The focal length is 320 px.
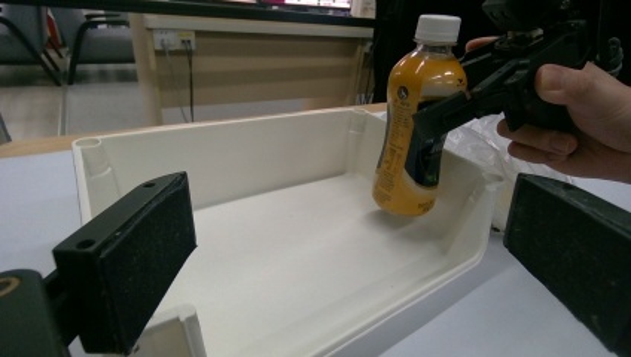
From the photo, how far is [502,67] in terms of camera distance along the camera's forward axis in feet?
0.77

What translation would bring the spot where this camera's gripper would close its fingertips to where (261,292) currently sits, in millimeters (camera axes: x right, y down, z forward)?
(-50, 83, 129)

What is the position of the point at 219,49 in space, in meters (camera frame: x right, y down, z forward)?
(-0.447, -0.600, 1.498)

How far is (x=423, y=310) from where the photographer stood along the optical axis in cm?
24.4

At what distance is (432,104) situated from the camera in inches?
9.31

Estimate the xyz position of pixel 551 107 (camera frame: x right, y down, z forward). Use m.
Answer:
(0.185, -0.056, 0.252)

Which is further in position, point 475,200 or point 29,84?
point 29,84

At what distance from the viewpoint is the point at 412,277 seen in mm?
270

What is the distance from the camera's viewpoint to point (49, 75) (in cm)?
267.9

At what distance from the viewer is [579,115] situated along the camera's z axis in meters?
0.24

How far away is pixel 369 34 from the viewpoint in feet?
5.68

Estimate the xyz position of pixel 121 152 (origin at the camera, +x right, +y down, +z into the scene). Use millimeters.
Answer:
(-158, -21, 262)

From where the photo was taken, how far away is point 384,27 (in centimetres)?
158.9

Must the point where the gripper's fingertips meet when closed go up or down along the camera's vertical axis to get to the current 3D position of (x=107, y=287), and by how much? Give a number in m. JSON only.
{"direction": "down", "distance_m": 0.019}

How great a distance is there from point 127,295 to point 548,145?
306mm

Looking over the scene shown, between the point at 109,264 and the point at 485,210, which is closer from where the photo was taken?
the point at 109,264

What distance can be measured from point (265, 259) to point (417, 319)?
0.13 m

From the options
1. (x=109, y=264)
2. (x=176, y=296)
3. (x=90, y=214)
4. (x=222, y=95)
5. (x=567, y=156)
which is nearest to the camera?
(x=109, y=264)

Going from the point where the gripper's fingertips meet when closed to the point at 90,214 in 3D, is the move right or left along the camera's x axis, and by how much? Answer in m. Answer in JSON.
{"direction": "left", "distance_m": 0.131}

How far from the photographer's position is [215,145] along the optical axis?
306 millimetres

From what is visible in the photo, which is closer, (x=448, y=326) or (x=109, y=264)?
(x=109, y=264)

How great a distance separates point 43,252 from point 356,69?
185.7cm

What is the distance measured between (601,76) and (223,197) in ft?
1.06

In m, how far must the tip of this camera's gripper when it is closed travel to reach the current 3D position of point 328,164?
0.28

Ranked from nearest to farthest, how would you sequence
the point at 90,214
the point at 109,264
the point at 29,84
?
the point at 109,264 → the point at 90,214 → the point at 29,84

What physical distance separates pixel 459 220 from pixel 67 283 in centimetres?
29.6

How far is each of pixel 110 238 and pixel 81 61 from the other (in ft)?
11.95
